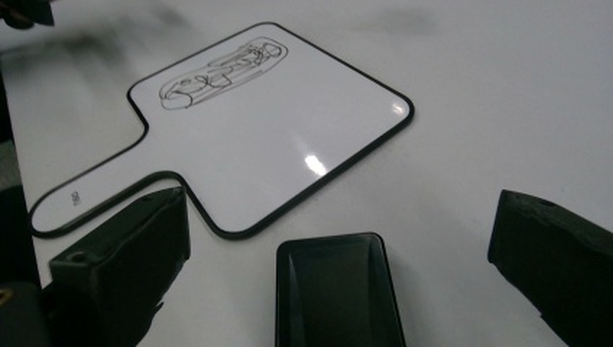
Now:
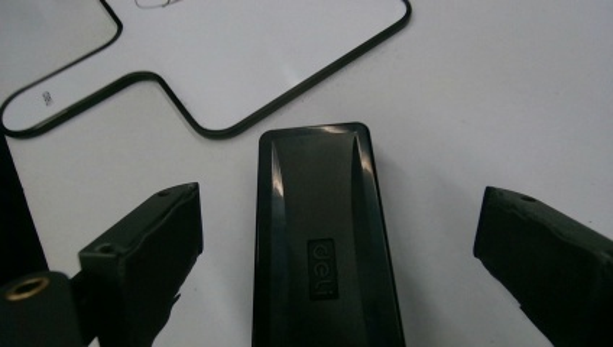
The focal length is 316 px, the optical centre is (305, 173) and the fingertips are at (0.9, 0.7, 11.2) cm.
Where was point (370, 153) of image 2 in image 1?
[385, 259]
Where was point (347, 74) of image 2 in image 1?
[358, 172]
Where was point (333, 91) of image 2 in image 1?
[345, 190]
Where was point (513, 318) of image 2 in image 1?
out of view
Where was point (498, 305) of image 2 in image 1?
out of view
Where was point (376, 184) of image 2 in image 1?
[391, 285]
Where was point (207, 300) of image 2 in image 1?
out of view
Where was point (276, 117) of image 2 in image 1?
[291, 217]
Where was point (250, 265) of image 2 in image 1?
out of view
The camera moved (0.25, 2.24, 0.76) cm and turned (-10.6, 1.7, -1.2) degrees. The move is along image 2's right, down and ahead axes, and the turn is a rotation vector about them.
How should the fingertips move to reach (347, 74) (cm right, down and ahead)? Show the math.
In image 1: (358, 172)
Lens distortion: small
With the camera's turn undone = (358, 172) rotated by (10.6, -1.7, 1.2) degrees = (350, 114)
Parallax in y = 114 - 74 = 40 px
Pixels from centre = 114 - 173 = -59 px
Depth = (focal length × move down - pixels from centre × move ahead) / parallax = (316 × 2.24 - (-59) × 0.76) / 40 = (707.84 - (-44.84)) / 40 = 752.68 / 40 = 18.8 cm
Right of the camera = (x - centre x) × depth / focal length = (347 - 305) × 18.8 / 316 = 2.5 cm
Down from the camera = (y - centre y) × depth / focal length = (74 - 173) × 18.8 / 316 = -5.9 cm
Offset = (right, down, depth) - fingertips = (2.5, -5.9, 18.8) - (0.9, 0.7, 11.2) = (1.6, -6.6, 7.6) cm
Between the fingers? no
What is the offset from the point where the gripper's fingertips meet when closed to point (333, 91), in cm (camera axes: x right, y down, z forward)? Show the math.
In image 1: (345, 190)
Lens distortion: small
With the camera's turn undone = (345, 190) rotated by (10.6, -1.7, 1.2) degrees = (336, 132)
Parallax in y = 132 - 91 = 41 px
Pixels from centre = 132 - 173 = -41 px
Depth = (focal length × move down - pixels from centre × move ahead) / parallax = (316 × 2.24 - (-41) × 0.76) / 41 = (707.84 - (-31.16)) / 41 = 739 / 41 = 18.0 cm
Right of the camera = (x - centre x) × depth / focal length = (333 - 305) × 18.0 / 316 = 1.6 cm
Down from the camera = (y - centre y) × depth / focal length = (91 - 173) × 18.0 / 316 = -4.7 cm
Offset = (right, down, depth) - fingertips = (1.6, -4.7, 18.0) - (0.9, 0.7, 11.2) = (0.7, -5.4, 6.8) cm
Between the fingers? no
